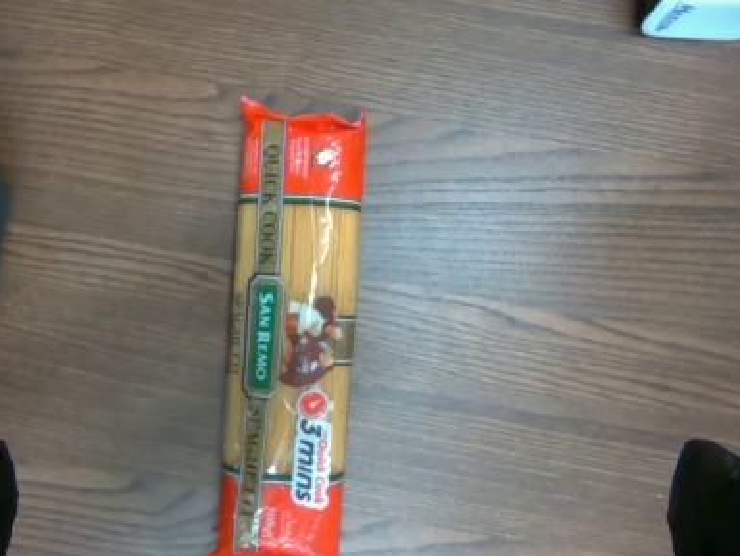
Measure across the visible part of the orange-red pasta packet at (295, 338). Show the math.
Physical size: about 8.1 cm
Opposite edges: (231, 335), (352, 342)
Size in pixels = sqrt((352 - 231)^2 + (342 - 335)^2) = 121 px
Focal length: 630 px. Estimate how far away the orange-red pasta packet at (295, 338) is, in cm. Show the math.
Distance = focal length * physical size / size in pixels = 630 * 8.1 / 121 = 42.2 cm
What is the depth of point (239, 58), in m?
0.45
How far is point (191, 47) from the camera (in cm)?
45.2
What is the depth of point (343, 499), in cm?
43.8
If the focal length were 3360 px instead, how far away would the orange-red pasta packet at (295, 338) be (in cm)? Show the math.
Distance = focal length * physical size / size in pixels = 3360 * 8.1 / 121 = 224.9 cm
